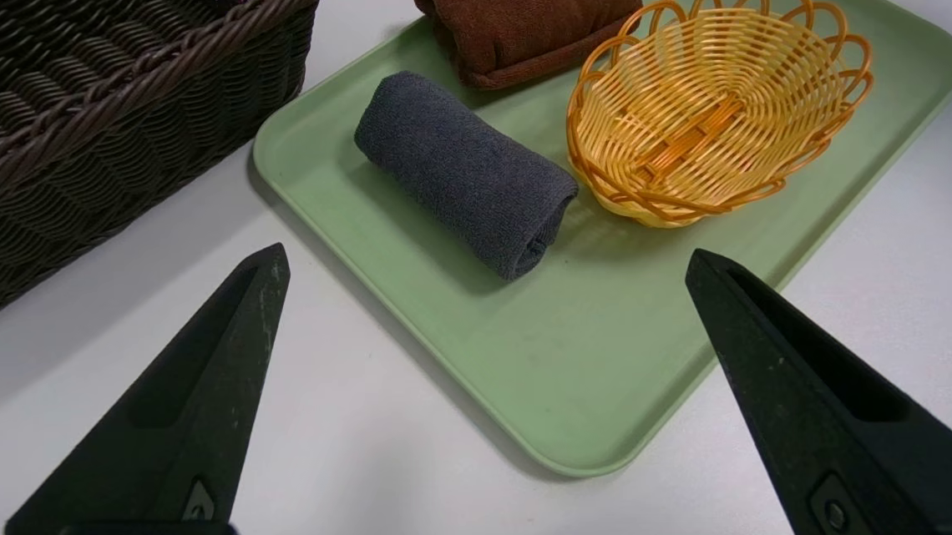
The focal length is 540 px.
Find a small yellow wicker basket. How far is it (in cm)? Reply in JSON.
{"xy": [714, 101], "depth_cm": 31.1}
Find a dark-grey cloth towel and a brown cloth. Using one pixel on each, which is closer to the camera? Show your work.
Dark-grey cloth towel: at (495, 191), depth ≈ 24.8 cm
Brown cloth: at (521, 26), depth ≈ 29.7 cm
Depths: 24.8 < 29.7
Answer: dark-grey cloth towel
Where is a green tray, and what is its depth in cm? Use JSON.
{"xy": [573, 347], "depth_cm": 26.5}
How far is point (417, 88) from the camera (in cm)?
27.5
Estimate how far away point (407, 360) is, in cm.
26.5
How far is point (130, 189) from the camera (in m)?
0.280
